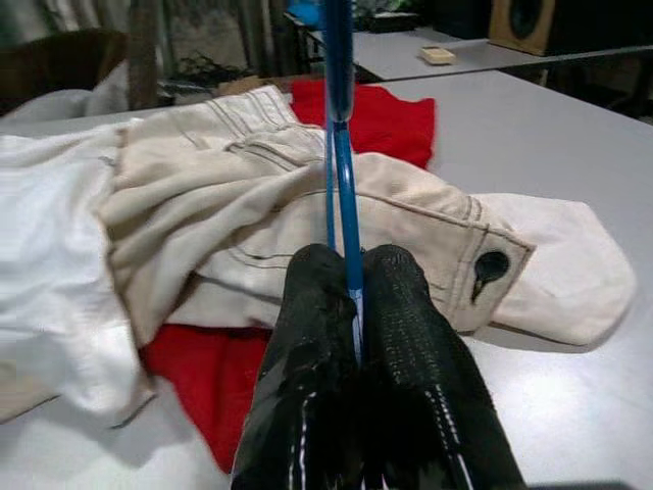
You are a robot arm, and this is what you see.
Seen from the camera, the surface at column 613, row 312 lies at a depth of 9.6 inches.
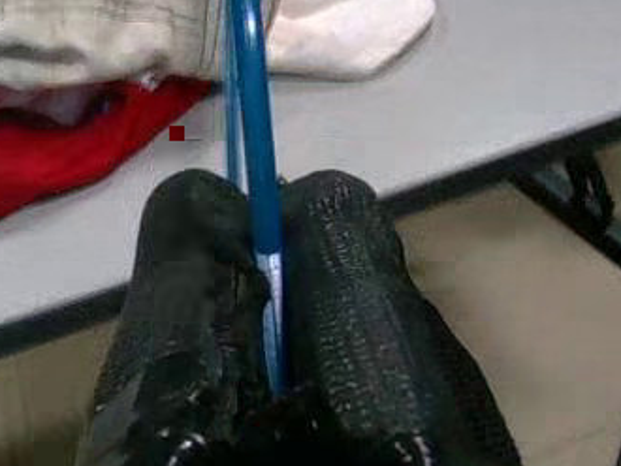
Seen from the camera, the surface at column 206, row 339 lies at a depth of 2.5 inches.
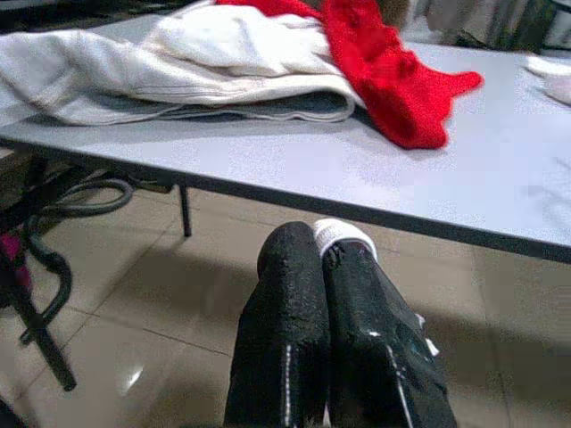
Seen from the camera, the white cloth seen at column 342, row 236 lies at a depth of 3.3 inches.
